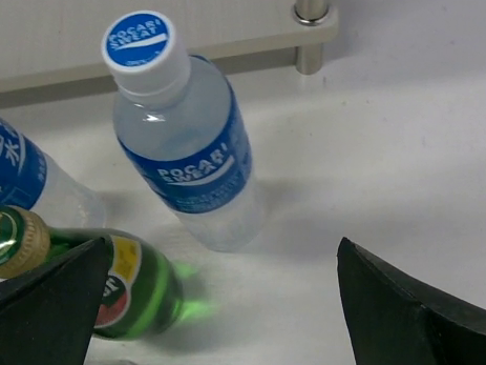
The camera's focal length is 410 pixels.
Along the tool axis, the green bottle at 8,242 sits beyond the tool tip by 8 mm.
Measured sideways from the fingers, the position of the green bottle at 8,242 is 83 mm left.
